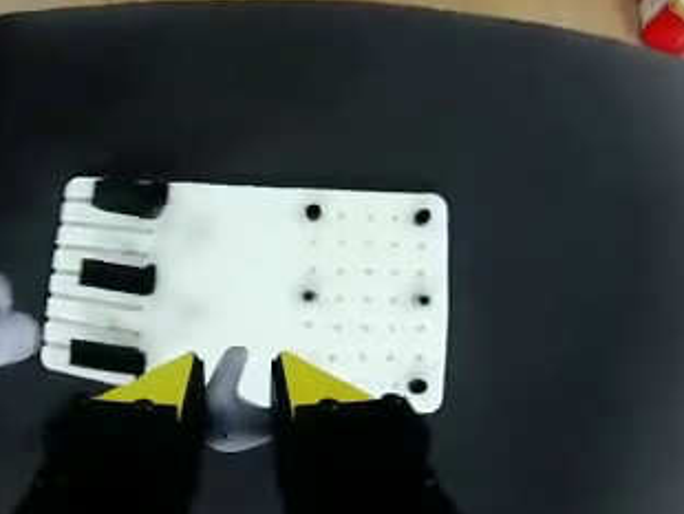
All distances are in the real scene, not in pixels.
The spot at (347, 93) from the spot at (27, 248), distance? No need to be exact.
296mm
How far would I have to move to get from the spot at (294, 38) to the spot at (610, 301) in a straight line? No need to be exact.
350mm
In this picture, how far from the camera is the spot at (347, 93)? No need to be exact.
361mm
What's the range from the camera to the spot at (610, 301)? No need to be exact.
343mm
Estimate depth: the spot at (27, 248). No need to be exact.
322mm
Estimate depth: the spot at (177, 228). No need to be exact.
327mm
i need the depth for the spot at (347, 206)
No need to be exact.
338mm
Estimate the camera's range to the spot at (294, 38). No need to be exact.
369mm
